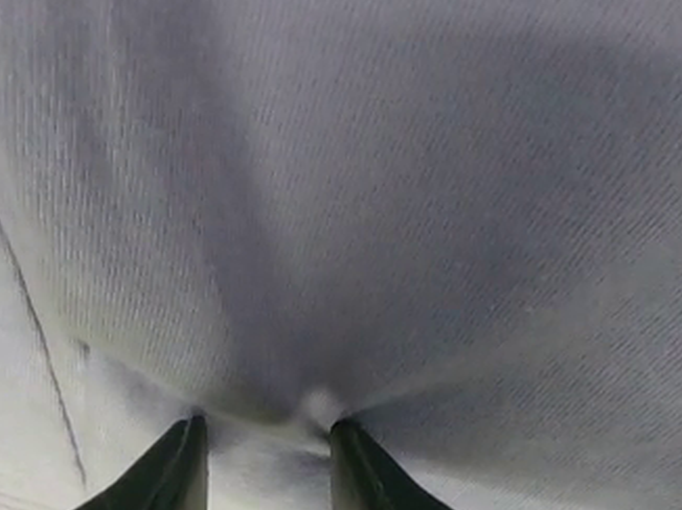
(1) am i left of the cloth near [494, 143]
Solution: Yep
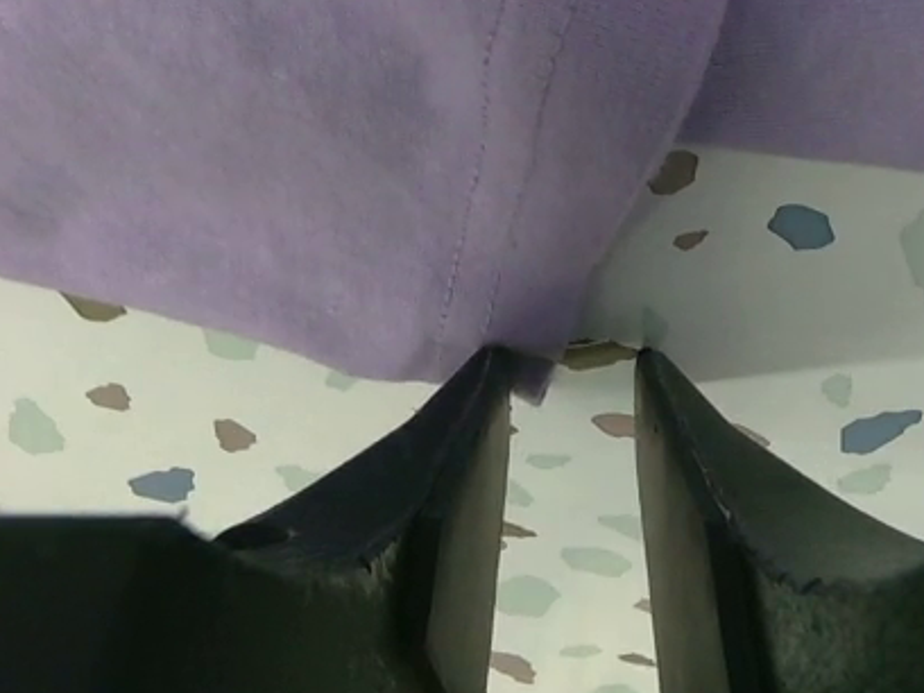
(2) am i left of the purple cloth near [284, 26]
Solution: Nope
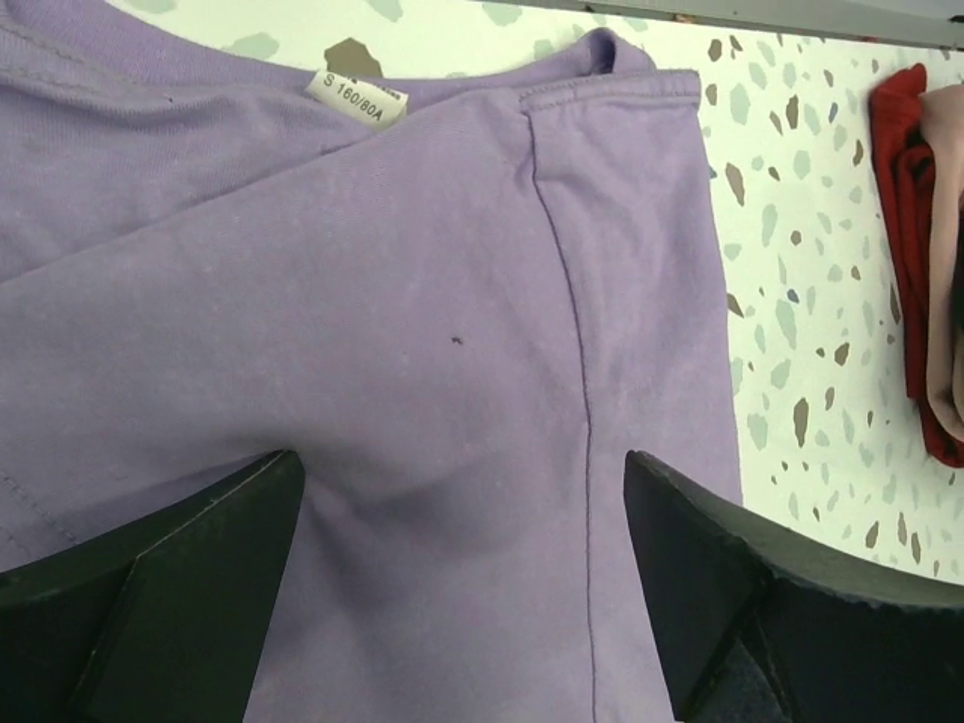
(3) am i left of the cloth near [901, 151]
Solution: Yep
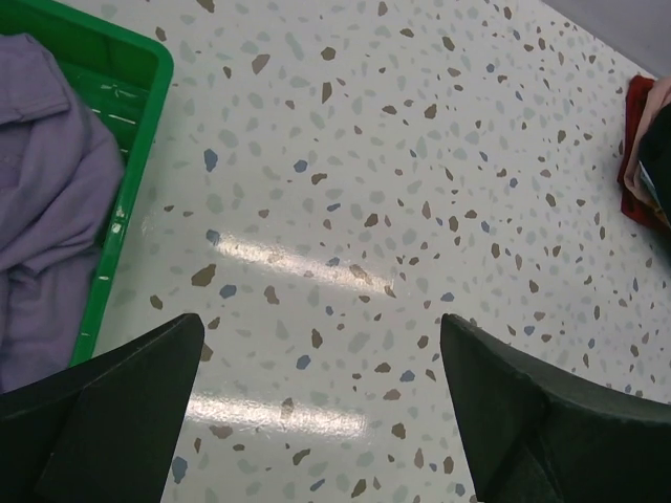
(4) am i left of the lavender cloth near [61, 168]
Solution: Nope
